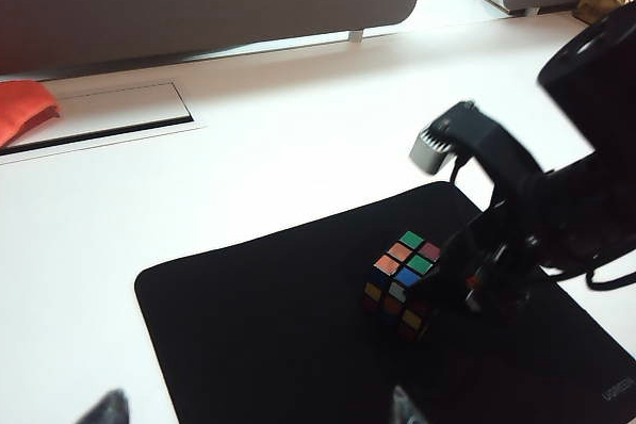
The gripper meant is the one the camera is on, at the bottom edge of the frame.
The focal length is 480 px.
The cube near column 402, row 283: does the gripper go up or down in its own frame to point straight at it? down
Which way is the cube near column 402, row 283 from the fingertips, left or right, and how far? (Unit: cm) right by 8.3cm
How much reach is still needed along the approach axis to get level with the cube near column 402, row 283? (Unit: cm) 24.0cm
